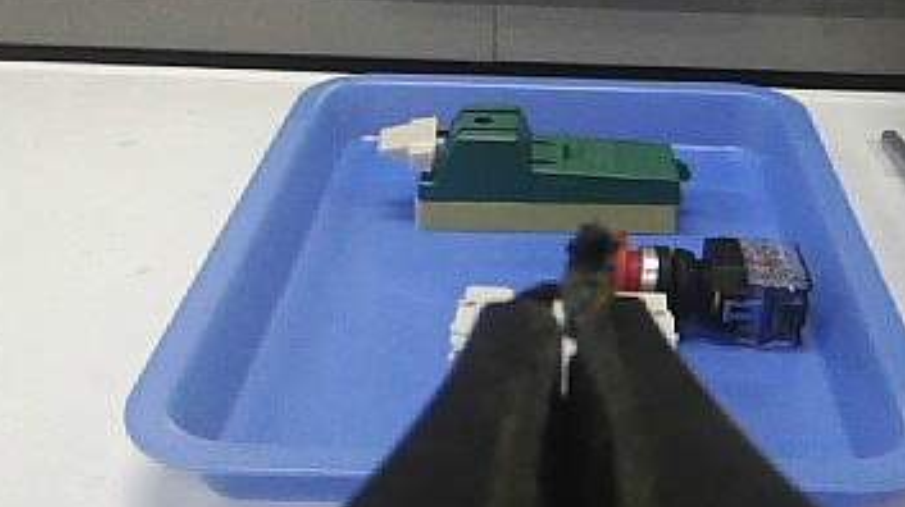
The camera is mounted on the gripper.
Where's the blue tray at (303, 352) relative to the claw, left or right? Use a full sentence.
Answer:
In this image, the blue tray at (303, 352) sits on the gripper's left.
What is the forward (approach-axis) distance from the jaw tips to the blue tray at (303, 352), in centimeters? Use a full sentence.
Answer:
Measured along the approach axis, the fingertips are short of the blue tray at (303, 352) by 30.4 centimeters.
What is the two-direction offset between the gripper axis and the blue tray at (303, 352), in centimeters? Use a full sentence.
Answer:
Aligning the claw with the blue tray at (303, 352) in the tool frame takes 8.8 centimeters left and 17.7 centimeters down.
